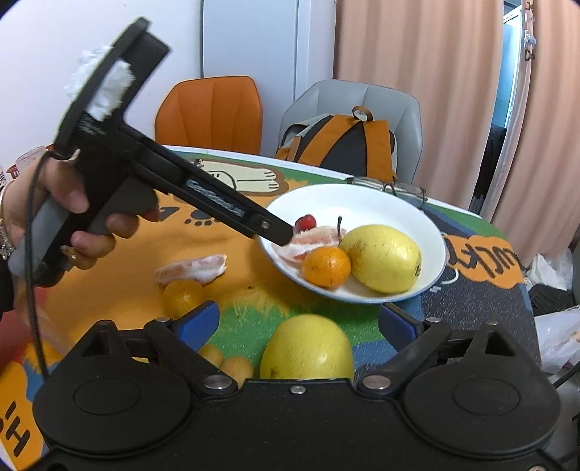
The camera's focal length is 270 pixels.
At what distance from the camera does the plate at pixel (363, 203) appear?
=> 35.3 centimetres
Does the orange chair at pixel (210, 112) fall at a range of less than 150 centimetres from the camera? True or false?
=> True
What is the true 3D distance from the pomelo segment at pixel (192, 268) to the plate at pixel (363, 203)?
=> 23.0 centimetres
Out of the point at (297, 306) and the point at (394, 328), which is closer in?
=> The point at (394, 328)
